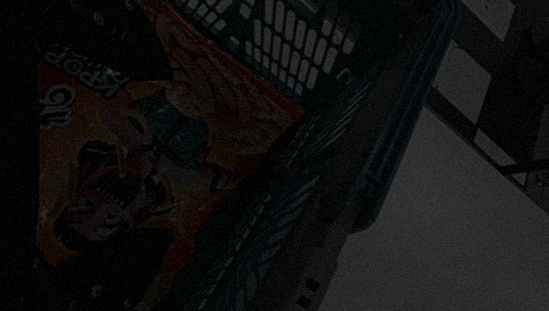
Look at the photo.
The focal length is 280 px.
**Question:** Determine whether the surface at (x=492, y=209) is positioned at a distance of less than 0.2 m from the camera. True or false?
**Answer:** False.

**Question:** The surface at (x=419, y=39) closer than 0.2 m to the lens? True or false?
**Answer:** True.

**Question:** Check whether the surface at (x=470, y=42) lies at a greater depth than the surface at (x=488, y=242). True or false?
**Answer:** True.

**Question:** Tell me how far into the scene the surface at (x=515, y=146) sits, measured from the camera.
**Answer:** 1.60 m.

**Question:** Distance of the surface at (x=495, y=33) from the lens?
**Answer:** 1.78 m.

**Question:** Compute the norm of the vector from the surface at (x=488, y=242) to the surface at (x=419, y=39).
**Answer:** 0.30 m.

